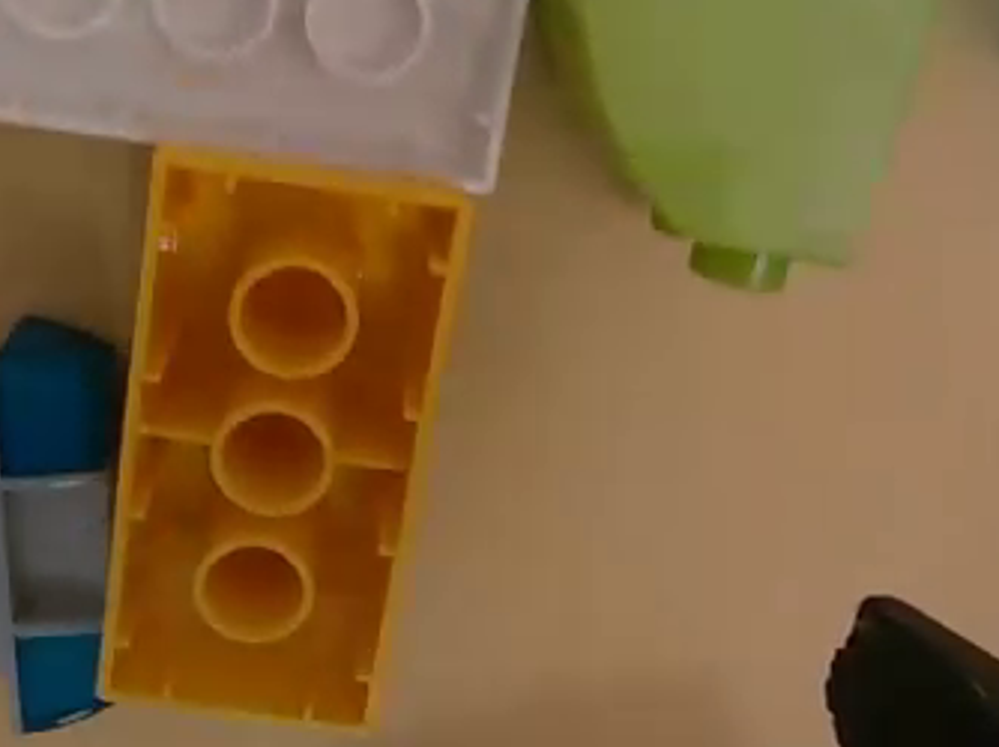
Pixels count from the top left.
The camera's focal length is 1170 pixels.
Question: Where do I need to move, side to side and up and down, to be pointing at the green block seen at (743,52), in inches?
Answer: right by 1.4; up by 1.7

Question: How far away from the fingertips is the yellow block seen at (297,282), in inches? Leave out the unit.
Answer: 1.8

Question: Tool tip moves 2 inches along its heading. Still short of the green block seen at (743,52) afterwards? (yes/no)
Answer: no

